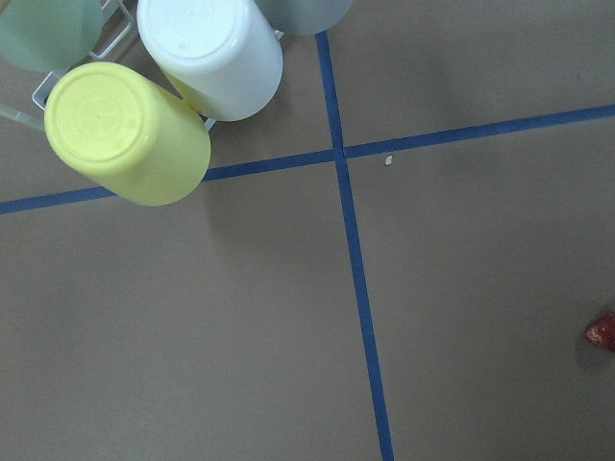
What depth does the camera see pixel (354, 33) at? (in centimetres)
37.3
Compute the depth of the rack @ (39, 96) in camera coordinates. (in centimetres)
37.5
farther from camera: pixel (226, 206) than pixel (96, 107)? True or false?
true
